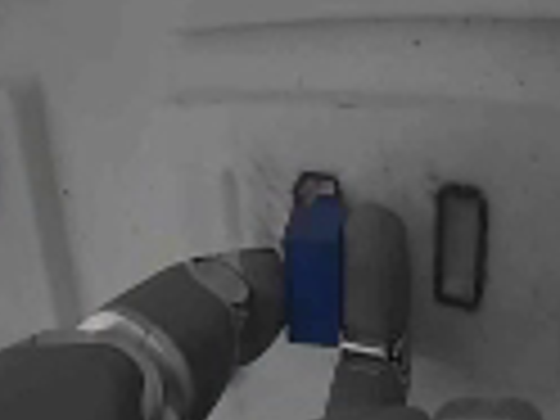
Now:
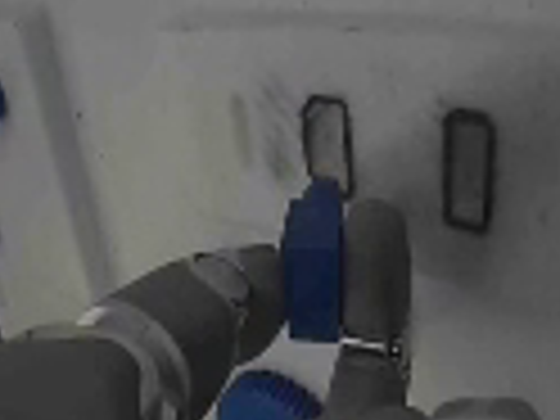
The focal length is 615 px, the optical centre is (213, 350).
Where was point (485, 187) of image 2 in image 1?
[476, 263]
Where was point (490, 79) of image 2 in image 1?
[482, 154]
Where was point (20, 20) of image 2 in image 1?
[13, 91]
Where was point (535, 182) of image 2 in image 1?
[525, 256]
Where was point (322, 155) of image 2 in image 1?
hidden
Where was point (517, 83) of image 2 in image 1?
[509, 158]
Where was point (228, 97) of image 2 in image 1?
[219, 174]
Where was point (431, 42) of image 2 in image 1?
[424, 119]
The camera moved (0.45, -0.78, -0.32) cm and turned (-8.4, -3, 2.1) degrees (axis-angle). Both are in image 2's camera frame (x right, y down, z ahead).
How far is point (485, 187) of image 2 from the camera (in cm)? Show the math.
Same point in image 1: (476, 263)
Lens distortion: too large to triangulate
Estimated depth ≈ 12.6 cm
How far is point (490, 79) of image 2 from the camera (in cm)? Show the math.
Same point in image 1: (482, 154)
Lens distortion: too large to triangulate
Estimated depth ≈ 11.4 cm
